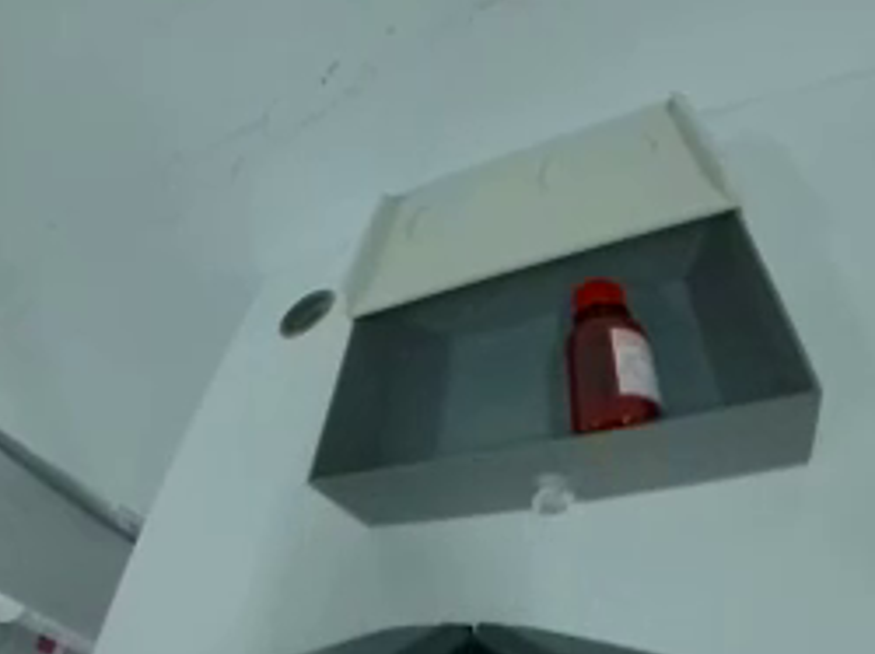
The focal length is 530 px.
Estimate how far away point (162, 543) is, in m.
0.362
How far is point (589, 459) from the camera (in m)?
0.215
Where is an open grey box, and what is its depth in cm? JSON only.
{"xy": [544, 466], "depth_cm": 22.2}
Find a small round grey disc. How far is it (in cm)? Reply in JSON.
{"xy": [306, 309], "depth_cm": 51.6}
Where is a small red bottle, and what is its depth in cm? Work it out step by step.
Position in the image: (610, 354)
Endpoints: (565, 356), (648, 351)
Size in pixels = √((648 - 565)² + (356 - 351)²) = 83 px
Real size ≈ 4.0 cm
Depth = focal length · real size / size in pixels = 530 · 4.0 / 83 = 25.5 cm
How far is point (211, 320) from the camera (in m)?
0.676
